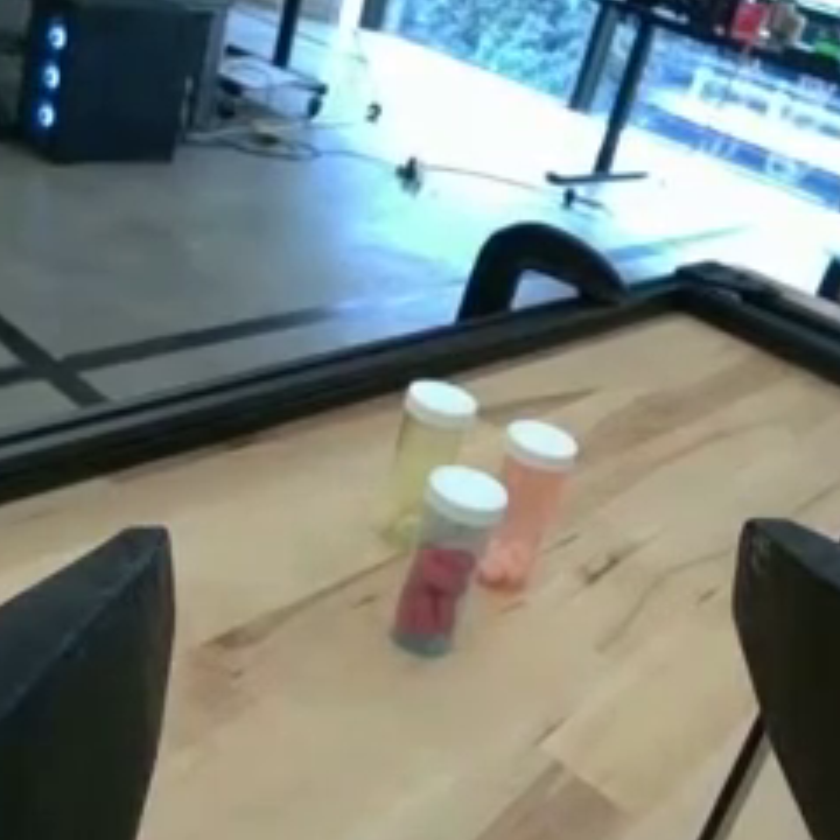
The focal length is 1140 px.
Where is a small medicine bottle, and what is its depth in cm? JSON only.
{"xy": [537, 442], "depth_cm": 42.2}
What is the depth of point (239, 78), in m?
4.164
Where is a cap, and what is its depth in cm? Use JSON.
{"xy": [467, 495], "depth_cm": 36.6}
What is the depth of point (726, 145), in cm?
423.4
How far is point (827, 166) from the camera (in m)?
4.059
